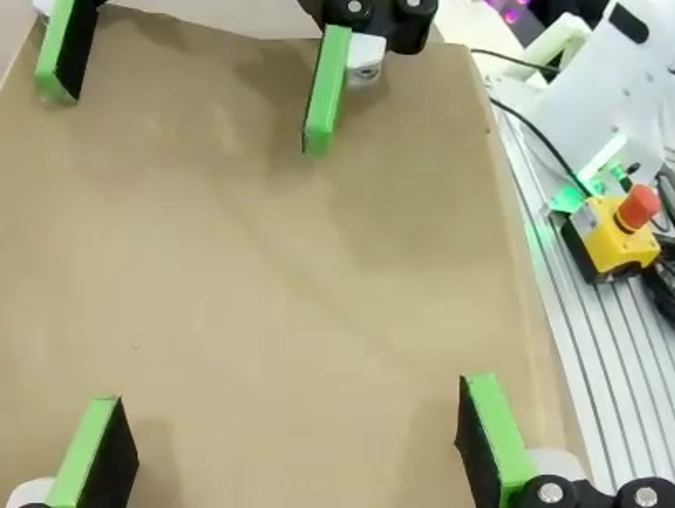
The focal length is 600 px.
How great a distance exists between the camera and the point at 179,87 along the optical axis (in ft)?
0.694

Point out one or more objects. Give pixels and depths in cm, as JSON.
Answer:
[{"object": "red button", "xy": [642, 205], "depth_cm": 54.7}]

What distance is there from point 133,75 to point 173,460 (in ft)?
0.455

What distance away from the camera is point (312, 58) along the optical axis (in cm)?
23.4

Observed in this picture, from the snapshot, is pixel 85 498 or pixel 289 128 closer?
pixel 85 498

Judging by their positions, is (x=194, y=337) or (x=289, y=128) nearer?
(x=194, y=337)

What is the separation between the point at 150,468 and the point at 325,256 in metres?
0.084

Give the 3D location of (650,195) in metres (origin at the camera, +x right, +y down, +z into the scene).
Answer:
(0.319, -0.057, 0.552)

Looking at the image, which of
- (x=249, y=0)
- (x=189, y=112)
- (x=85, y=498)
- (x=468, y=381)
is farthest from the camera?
(x=249, y=0)

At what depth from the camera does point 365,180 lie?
207 millimetres

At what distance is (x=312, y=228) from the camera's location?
0.195 meters

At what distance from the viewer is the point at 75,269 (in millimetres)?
170

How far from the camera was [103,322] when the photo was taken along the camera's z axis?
6.51 inches

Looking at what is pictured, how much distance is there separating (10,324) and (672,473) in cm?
56.5

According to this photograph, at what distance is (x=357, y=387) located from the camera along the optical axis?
0.170 meters

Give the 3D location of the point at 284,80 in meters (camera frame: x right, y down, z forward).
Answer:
(-0.020, -0.067, 0.225)

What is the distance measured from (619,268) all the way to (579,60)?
9.41 inches

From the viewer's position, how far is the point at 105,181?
0.186 m
